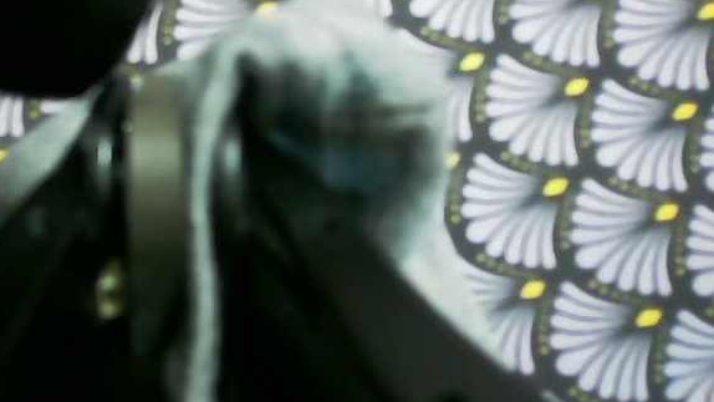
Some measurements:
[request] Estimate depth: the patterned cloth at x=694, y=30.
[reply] Looks like 7.9 in.
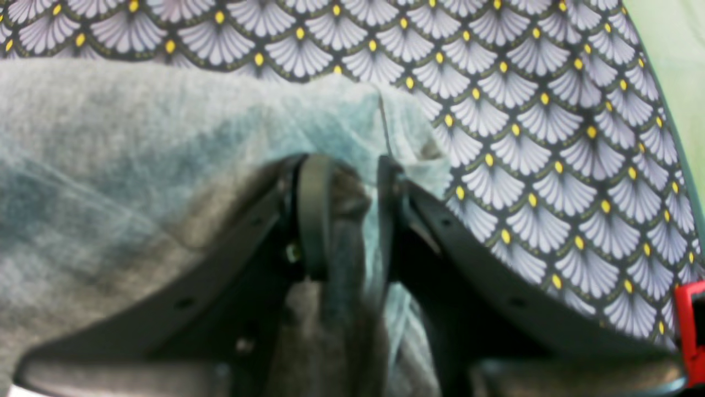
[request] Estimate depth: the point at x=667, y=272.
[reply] Looks like 6.1 in.
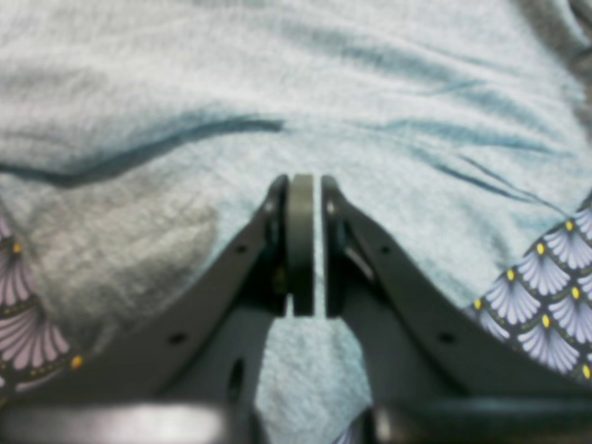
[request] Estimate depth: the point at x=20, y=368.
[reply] Looks like 5.4 in.
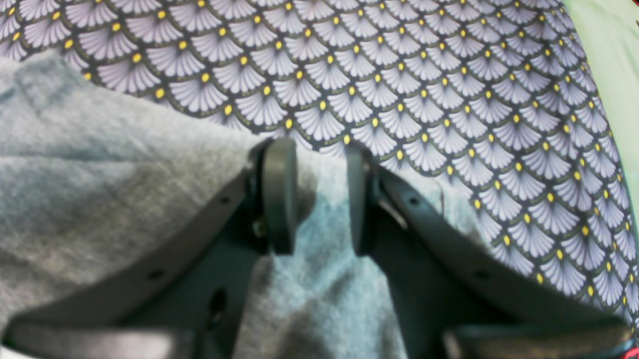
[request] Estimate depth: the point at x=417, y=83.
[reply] Looks like 8.3 in.
